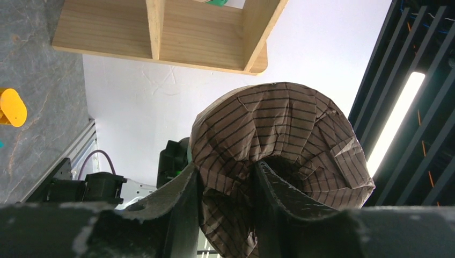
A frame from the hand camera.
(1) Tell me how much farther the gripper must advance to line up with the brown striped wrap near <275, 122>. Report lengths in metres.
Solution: Approx. 0.005 metres
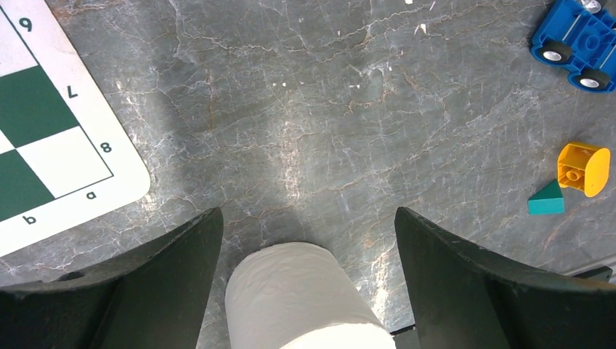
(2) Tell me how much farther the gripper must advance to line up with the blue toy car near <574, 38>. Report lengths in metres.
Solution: Approx. 0.195 metres
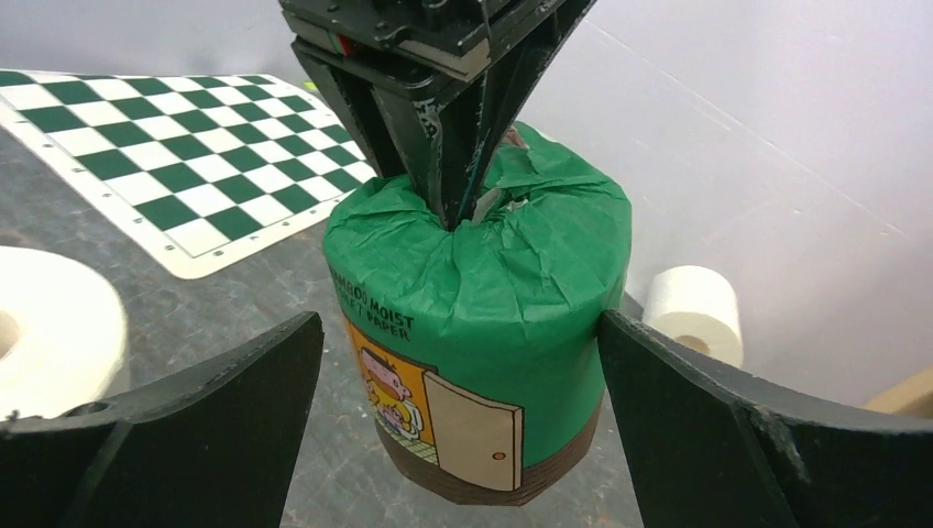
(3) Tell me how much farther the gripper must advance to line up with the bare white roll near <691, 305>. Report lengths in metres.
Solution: Approx. 0.193 metres
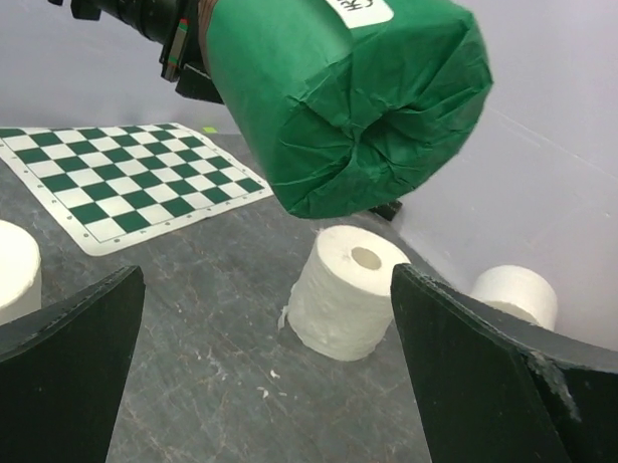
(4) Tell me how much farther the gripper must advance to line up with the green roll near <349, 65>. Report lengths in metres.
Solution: Approx. 0.066 metres
